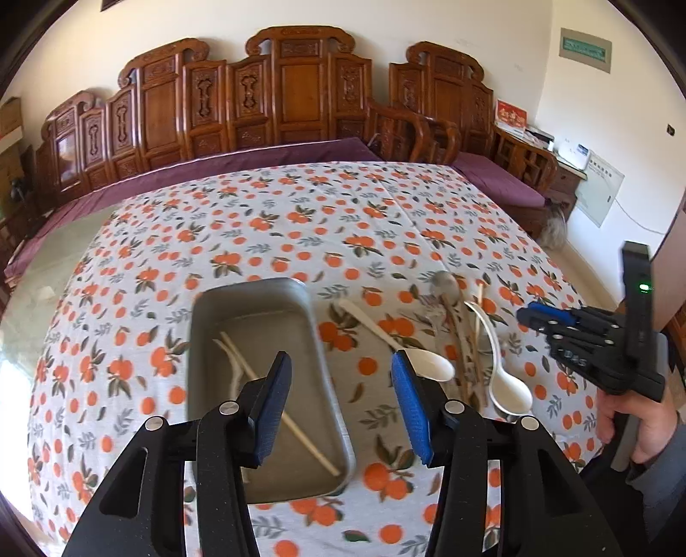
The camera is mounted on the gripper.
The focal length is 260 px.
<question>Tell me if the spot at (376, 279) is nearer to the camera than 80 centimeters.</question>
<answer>yes</answer>
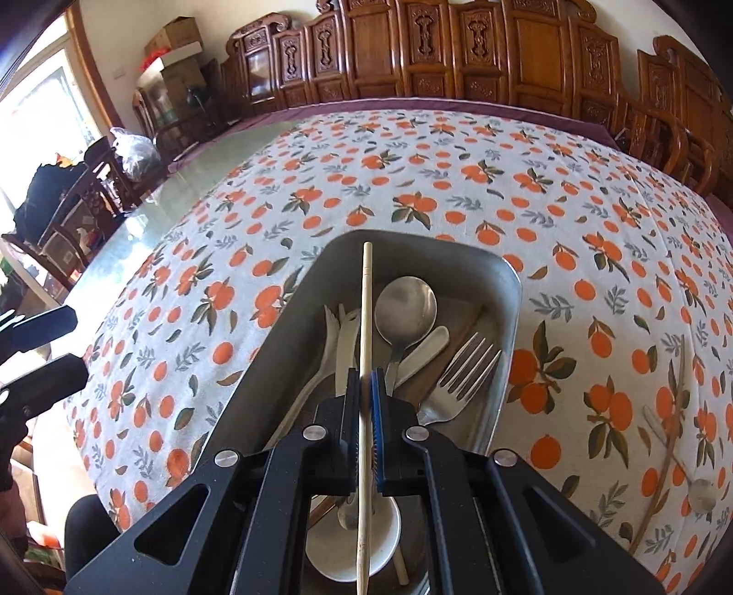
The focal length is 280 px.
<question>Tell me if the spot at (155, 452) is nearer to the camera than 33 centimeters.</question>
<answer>yes</answer>
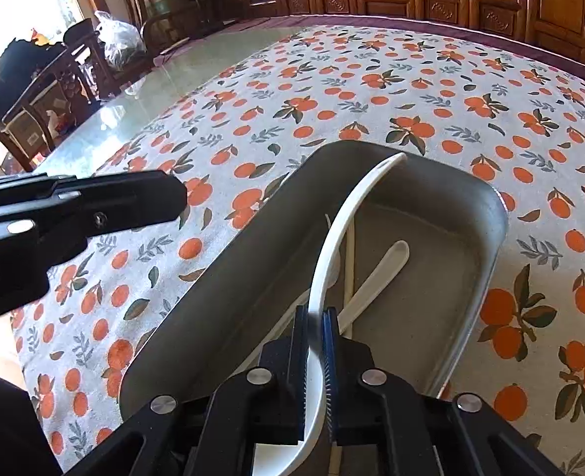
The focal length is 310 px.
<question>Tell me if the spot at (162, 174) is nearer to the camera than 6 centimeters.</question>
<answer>no</answer>
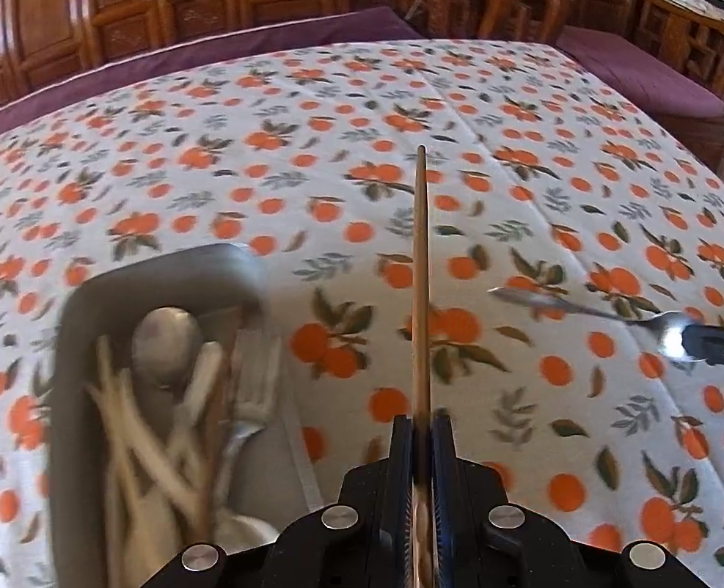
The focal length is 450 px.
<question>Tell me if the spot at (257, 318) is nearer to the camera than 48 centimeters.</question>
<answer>yes</answer>
